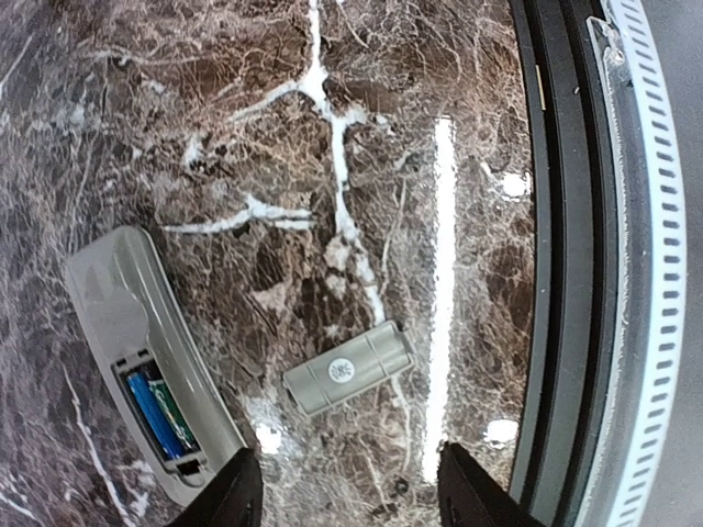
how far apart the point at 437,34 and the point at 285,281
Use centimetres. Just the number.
15.1
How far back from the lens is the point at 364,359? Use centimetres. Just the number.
16.6
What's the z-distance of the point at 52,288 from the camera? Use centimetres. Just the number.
16.0
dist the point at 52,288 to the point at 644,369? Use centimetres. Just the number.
33.9
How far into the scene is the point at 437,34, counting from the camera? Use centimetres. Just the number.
17.1
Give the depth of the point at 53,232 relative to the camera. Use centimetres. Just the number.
16.1
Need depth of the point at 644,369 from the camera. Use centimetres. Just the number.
16.9
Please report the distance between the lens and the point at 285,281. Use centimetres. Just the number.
16.5
